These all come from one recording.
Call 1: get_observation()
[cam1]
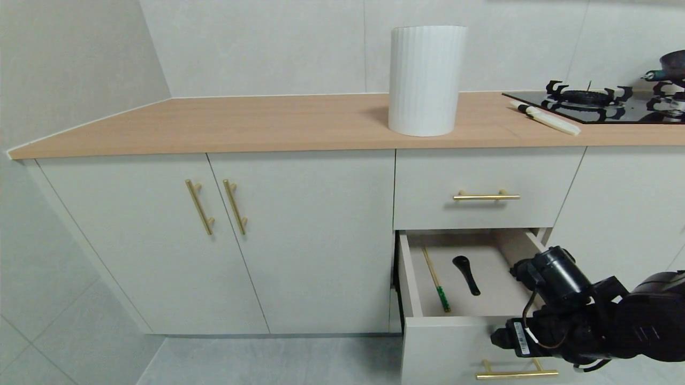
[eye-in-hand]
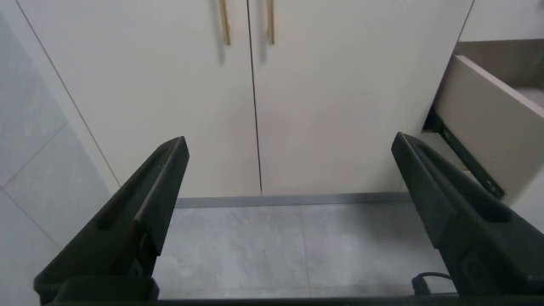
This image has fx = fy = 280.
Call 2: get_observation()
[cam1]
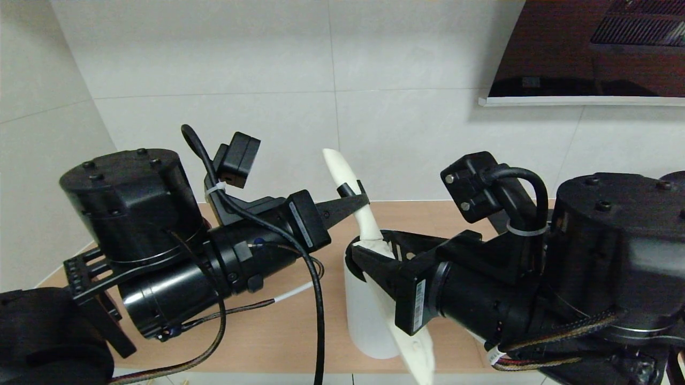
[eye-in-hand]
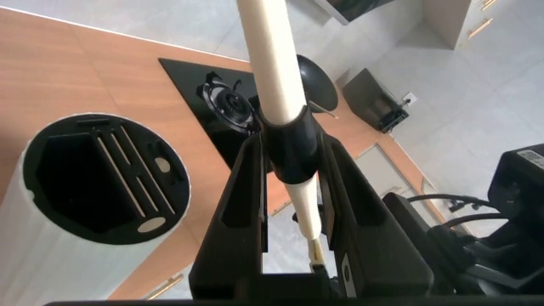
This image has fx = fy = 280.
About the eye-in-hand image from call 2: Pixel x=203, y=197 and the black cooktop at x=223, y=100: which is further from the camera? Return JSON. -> {"answer": "black cooktop at x=223, y=100"}
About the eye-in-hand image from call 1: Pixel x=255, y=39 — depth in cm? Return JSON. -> {"answer_cm": 53.6}
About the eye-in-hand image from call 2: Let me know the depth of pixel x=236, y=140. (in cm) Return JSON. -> {"answer_cm": 72.5}
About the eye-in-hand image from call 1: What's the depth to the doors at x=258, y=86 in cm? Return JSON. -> {"answer_cm": 60.5}
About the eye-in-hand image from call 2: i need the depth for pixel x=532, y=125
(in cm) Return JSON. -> {"answer_cm": 157.3}
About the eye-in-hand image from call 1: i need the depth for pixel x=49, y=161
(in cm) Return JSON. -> {"answer_cm": 58.3}
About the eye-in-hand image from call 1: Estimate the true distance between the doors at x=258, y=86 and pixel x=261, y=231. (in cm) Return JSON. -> {"answer_cm": 49.8}
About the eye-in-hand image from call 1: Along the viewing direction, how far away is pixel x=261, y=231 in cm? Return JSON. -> {"answer_cm": 90.2}
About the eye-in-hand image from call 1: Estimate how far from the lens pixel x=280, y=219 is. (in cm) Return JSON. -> {"answer_cm": 93.0}
